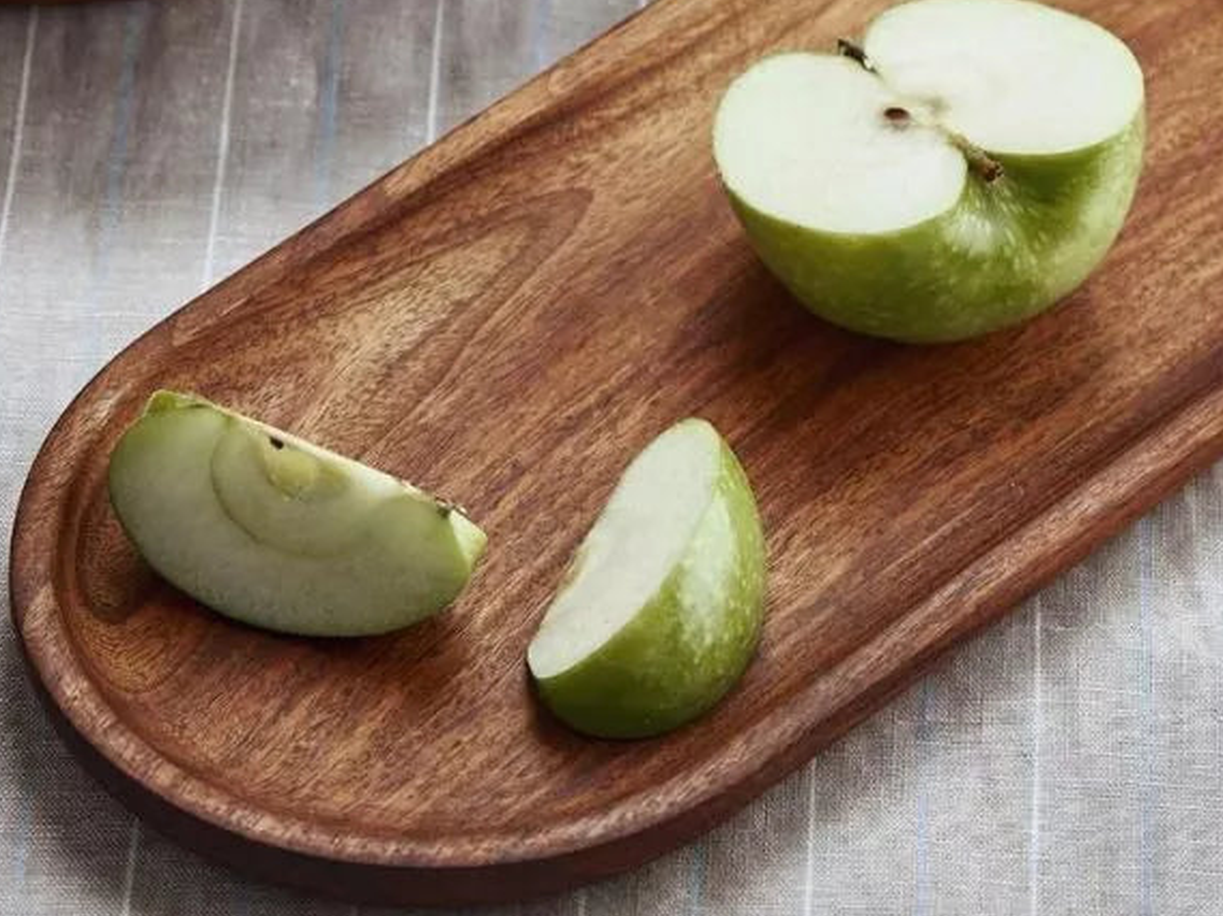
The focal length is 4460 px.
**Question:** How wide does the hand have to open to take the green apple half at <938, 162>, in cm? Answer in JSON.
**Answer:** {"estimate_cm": 7.3}

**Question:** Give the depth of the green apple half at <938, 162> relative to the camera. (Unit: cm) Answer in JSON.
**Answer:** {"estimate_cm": 77.7}

